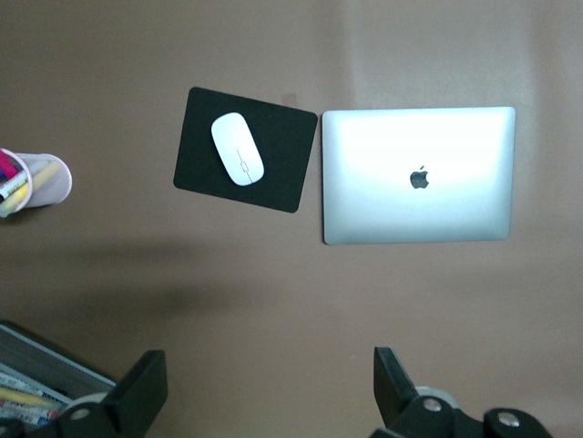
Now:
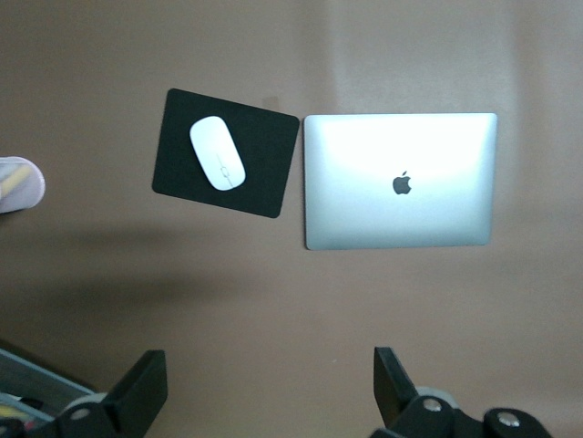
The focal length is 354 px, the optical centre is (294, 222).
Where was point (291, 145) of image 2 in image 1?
[310, 141]
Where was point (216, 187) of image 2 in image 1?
[236, 182]
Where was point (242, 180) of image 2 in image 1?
[261, 175]
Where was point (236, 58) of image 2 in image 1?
[255, 57]
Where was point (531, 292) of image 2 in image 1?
[553, 288]
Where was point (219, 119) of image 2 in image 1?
[239, 115]
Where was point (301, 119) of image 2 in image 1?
[319, 116]
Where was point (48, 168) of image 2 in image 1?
[76, 165]
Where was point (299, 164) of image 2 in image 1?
[317, 160]
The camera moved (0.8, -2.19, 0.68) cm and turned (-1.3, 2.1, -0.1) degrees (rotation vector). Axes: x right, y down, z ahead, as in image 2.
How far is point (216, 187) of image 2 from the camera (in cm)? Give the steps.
In image 1: (236, 182)
Lens distortion: small
Corrected for the turn = (236, 182) rotated by (1.3, -2.1, 0.1) degrees = (222, 173)
Shift in y = 173 - 187 = -14 px
Pixels from centre = 173 - 222 = -49 px
Depth = (focal length * move down - pixels from centre * move ahead) / shift = (354 * (-2.19) - (-49) * 0.68) / (-14) = (-775.26 - (-33.32)) / (-14) = -741.94 / (-14) = 53.0 cm
